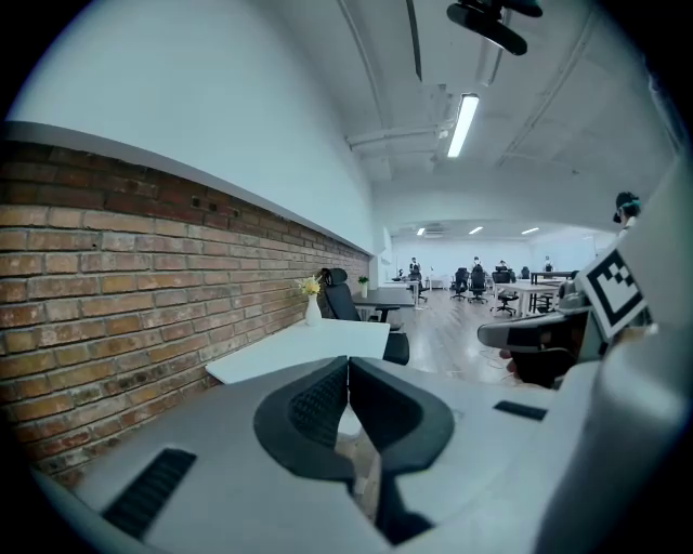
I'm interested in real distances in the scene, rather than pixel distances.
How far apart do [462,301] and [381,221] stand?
155.24 inches

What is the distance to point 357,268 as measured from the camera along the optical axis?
8.503 feet

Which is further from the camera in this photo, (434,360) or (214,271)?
(434,360)

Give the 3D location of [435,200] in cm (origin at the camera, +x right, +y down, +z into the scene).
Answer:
(191.5, -161.5, 299.8)

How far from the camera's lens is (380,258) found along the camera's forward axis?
3.55 metres

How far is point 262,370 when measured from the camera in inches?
19.89

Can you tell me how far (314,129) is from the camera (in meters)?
1.02

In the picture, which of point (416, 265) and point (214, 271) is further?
point (416, 265)

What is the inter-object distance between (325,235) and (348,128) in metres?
1.61

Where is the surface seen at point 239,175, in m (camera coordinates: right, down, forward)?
(-0.404, -0.392, 0.506)

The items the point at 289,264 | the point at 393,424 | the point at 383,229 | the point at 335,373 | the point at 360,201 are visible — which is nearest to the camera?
the point at 393,424

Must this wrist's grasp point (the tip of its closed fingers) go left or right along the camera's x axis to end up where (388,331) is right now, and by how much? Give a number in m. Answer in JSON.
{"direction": "right", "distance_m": 0.238}

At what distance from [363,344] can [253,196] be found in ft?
2.73

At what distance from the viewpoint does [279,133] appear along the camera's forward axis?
0.68 m

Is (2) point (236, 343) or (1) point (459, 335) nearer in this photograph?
(2) point (236, 343)

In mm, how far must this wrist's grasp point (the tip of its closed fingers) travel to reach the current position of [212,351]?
716

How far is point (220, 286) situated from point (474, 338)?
126.37 inches

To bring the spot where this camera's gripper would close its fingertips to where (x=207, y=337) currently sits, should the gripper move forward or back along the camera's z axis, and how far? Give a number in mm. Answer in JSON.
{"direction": "forward", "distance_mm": 396}

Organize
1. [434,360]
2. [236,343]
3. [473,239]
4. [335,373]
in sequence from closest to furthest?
[335,373]
[236,343]
[434,360]
[473,239]

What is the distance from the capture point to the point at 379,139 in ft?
5.83

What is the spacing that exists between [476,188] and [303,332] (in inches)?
164.09

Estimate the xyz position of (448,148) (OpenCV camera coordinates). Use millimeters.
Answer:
(1595, -1977, 1868)

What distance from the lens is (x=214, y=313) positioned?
1.799ft

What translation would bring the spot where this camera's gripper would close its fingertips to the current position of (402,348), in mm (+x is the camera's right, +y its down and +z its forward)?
(454, 526, 1103)

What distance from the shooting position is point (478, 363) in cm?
151.7

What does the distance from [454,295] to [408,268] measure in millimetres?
1942

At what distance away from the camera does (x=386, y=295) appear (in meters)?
2.19
